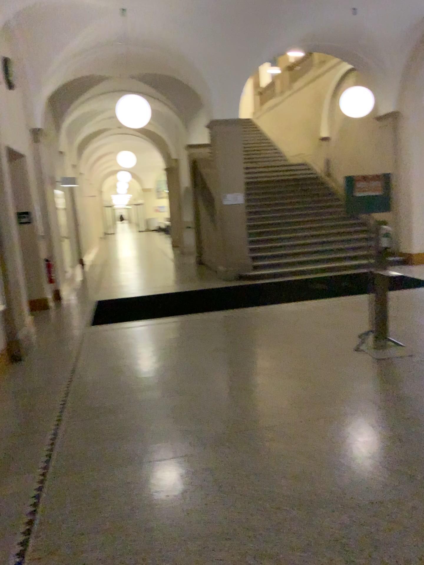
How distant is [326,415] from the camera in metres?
3.49

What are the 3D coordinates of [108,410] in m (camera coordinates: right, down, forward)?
(-0.84, 1.10, 3.83)

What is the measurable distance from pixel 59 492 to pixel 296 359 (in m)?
2.68

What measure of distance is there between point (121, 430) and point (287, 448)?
4.05ft

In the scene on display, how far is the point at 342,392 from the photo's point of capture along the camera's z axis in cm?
386

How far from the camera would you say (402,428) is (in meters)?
3.24

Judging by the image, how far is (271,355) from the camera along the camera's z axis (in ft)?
16.3

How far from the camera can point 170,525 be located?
95.0 inches

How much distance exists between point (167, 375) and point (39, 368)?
146 cm

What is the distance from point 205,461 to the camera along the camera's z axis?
299 centimetres

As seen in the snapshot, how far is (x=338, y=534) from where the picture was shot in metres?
2.27

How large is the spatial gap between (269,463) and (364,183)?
325 centimetres

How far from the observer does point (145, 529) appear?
239 centimetres

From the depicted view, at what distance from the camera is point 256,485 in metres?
2.70

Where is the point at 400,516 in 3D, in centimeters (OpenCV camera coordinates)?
(96, 122, 237)

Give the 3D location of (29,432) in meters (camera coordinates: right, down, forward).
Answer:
(-1.38, 1.18, 3.54)
